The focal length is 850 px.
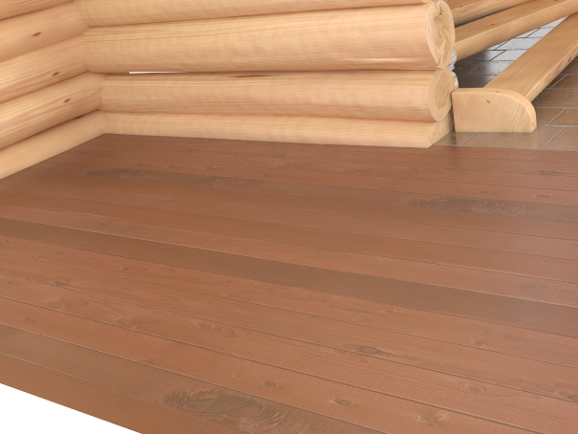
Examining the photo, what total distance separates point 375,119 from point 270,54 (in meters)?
0.87

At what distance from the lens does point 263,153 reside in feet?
19.3

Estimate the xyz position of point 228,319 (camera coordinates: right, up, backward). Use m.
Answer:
(-0.26, -0.45, -3.70)

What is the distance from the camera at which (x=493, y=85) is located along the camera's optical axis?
575cm

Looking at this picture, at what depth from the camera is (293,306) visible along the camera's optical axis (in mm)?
3711

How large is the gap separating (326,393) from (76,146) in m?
4.45

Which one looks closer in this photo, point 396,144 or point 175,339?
point 175,339

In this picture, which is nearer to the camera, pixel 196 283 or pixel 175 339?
pixel 175 339

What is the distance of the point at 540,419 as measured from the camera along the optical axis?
8.94 feet

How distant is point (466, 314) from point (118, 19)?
4294mm

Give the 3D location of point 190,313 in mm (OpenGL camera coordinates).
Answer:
(-444, -433, -3817)

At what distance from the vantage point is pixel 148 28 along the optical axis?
6.54 metres

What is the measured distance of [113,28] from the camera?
6.79 metres

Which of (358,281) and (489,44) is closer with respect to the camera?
(358,281)

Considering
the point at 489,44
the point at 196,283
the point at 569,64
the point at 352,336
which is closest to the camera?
the point at 352,336

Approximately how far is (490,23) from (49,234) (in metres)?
3.62

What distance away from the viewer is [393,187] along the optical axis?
4.84 meters

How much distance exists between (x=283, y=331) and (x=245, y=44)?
2955 millimetres

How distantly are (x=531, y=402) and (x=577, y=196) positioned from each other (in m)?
1.78

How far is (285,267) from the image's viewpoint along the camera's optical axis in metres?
4.10

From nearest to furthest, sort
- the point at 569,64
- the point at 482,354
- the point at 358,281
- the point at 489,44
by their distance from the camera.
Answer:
the point at 482,354
the point at 358,281
the point at 489,44
the point at 569,64

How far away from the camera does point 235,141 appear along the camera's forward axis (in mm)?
6278

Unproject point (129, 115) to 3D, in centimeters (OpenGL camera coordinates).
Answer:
(-133, 85, -705)
